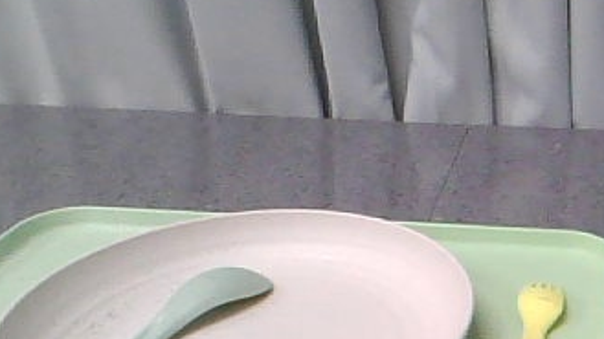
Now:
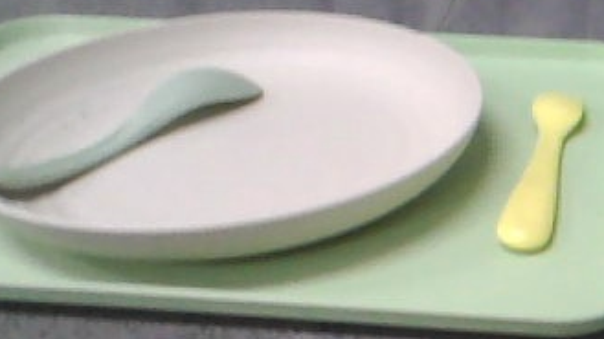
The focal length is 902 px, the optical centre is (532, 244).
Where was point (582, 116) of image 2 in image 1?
[563, 308]
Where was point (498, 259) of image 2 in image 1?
out of view
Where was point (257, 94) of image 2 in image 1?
[269, 290]
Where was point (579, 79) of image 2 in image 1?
[560, 267]
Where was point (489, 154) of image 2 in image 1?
out of view
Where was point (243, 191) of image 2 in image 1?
out of view
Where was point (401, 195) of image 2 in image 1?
out of view
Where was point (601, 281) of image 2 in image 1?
out of view
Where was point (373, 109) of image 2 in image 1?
[374, 303]
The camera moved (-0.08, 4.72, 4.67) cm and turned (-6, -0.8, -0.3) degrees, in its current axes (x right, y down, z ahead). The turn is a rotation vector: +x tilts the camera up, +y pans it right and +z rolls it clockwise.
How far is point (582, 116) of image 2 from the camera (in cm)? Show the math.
In image 1: (563, 308)
Lens distortion: small
Without the rotation = (563, 308) rotated by (6, 0.8, 0.3) degrees = (575, 214)
Parallax in y = 214 - 116 = 98 px
Pixels from centre = 214 - 244 = -30 px
Depth = (focal length * move down - pixels from centre * move ahead) / parallax = (902 * 4.72 - (-30) * 4.67) / 98 = (4257.44 - (-140.1)) / 98 = 4397.54 / 98 = 44.9 cm
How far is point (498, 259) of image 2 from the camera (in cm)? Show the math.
In image 1: out of view, so can't triangulate
Depth: about 34.8 cm
